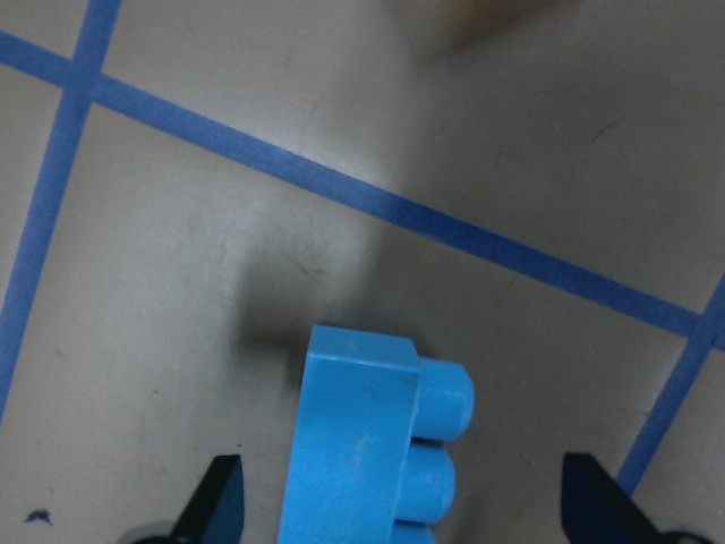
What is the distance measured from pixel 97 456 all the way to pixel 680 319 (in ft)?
0.740

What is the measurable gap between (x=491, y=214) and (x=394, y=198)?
0.114 ft

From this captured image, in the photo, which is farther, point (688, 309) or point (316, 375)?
point (688, 309)

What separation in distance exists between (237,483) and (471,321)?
0.322 feet

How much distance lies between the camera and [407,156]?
0.181m

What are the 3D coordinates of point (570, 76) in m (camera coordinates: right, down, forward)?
(0.069, -0.067, 0.177)

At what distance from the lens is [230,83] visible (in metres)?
0.175

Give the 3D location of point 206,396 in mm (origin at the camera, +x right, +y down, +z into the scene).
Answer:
(-59, 46, 197)

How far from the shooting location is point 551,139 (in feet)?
0.594

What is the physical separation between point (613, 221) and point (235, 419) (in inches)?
6.17

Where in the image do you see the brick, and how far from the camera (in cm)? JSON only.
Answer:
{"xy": [363, 442], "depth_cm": 16.9}

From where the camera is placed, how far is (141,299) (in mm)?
188

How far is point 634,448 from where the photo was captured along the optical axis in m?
0.205

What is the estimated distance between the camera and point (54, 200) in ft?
0.593

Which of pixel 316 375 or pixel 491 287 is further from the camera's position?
pixel 491 287

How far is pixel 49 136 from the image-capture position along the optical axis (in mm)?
177

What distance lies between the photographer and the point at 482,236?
0.612 feet

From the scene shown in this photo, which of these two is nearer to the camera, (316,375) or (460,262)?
(316,375)
